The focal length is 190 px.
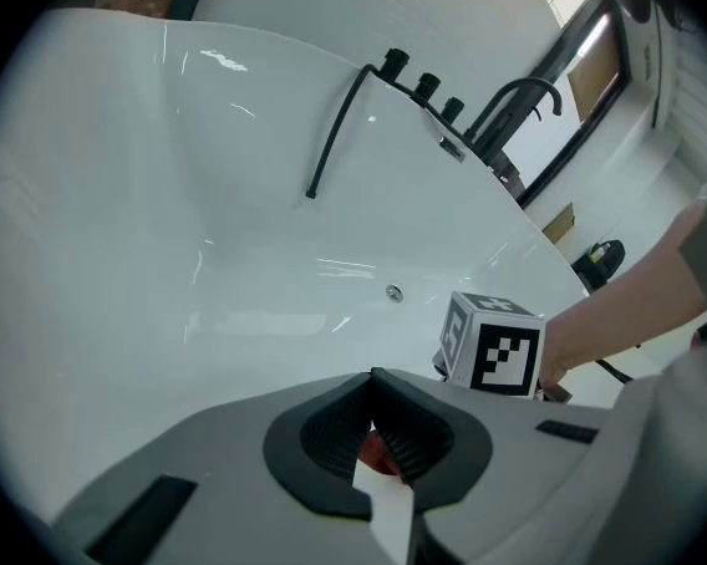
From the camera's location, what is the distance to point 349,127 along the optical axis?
31.2 centimetres

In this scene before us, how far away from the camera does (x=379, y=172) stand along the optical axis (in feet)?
1.30

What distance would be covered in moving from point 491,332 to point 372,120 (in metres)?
0.42

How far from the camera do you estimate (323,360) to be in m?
0.37

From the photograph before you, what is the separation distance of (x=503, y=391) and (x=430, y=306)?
0.53 metres

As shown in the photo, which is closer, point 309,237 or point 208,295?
point 208,295

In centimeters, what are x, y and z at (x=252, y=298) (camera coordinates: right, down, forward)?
(-21.3, 3.2, 37.1)

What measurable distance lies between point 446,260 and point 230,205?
73.6 cm

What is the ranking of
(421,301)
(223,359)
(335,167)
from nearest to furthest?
(223,359), (335,167), (421,301)

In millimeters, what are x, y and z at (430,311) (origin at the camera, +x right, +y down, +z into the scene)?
(259, 100, 602)

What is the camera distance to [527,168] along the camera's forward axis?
992 millimetres

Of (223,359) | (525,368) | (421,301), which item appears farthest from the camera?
(421,301)

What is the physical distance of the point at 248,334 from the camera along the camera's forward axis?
12.95 inches

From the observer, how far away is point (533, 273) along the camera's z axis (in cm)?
66.7

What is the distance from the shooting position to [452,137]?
373 mm

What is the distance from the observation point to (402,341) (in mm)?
483

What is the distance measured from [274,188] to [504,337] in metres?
0.43

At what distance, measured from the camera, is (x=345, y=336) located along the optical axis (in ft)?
1.38

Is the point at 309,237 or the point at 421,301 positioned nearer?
the point at 309,237

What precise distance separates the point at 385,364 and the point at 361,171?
0.45 meters

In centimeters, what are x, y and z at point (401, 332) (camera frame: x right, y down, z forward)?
(13.1, 14.0, 49.8)

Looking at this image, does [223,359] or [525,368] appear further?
[223,359]

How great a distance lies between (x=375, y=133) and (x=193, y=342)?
0.53 meters
